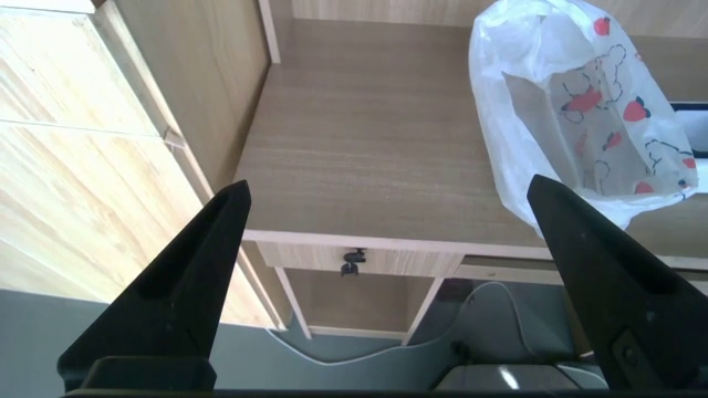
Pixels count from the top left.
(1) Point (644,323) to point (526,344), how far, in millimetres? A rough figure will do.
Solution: 1078 millimeters
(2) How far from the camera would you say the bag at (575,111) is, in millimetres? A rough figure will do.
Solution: 516 millimeters
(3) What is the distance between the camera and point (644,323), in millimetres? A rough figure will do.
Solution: 78 millimeters
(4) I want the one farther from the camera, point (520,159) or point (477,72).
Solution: point (477,72)
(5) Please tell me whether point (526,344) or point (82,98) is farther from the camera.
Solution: point (526,344)
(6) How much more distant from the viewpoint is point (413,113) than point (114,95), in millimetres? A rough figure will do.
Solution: 228 millimeters
